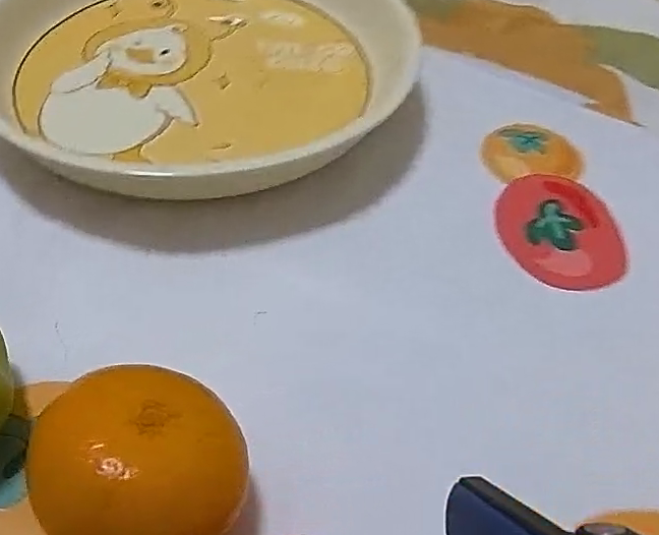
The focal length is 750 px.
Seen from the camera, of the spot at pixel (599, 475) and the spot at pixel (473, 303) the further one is the spot at pixel (473, 303).
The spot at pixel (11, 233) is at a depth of 27 centimeters.
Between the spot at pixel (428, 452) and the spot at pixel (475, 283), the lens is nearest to the spot at pixel (428, 452).
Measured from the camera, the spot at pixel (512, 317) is 27 centimeters away.
